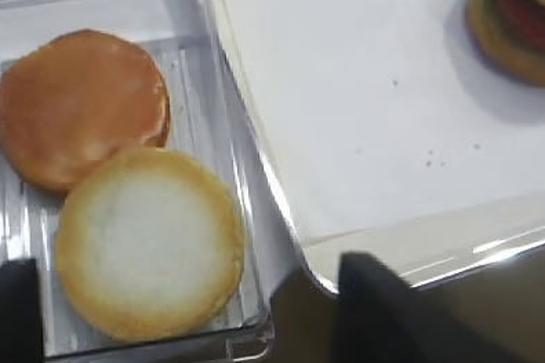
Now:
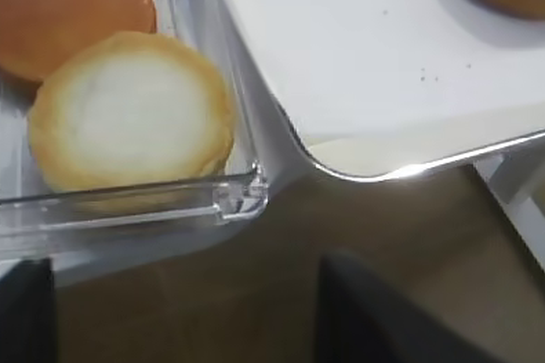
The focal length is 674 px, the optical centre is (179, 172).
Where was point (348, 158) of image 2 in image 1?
hidden
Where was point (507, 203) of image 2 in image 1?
hidden
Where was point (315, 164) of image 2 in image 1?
[319, 281]
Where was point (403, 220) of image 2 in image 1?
hidden
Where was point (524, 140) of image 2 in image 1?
[521, 239]
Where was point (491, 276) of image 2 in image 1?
hidden
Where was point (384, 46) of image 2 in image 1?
[393, 123]
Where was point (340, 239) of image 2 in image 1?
hidden
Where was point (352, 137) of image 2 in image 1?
[357, 232]
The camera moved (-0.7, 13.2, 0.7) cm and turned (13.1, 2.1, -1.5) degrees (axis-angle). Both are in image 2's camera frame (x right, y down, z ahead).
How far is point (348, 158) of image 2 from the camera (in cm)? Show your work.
Match in image 1: hidden, so can't triangulate
Depth: about 32.2 cm
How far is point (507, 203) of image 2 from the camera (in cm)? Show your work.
Match in image 1: hidden, so can't triangulate
Depth: about 123.7 cm
